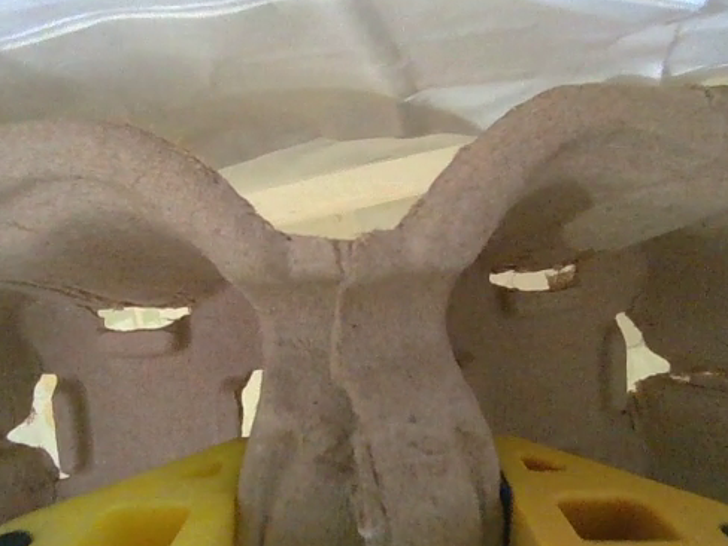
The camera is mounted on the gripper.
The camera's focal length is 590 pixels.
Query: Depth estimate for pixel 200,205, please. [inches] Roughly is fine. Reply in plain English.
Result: From the lens, pixel 200,205 is about 3 inches away.
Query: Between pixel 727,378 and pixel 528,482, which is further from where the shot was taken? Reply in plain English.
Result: From the camera's viewpoint, the farther of pixel 528,482 and pixel 727,378 is pixel 727,378.
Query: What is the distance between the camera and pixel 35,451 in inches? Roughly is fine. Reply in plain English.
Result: As far as I can tell, pixel 35,451 is 5 inches from the camera.
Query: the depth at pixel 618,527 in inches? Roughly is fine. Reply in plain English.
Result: From the viewpoint of this photo, pixel 618,527 is 3 inches away.
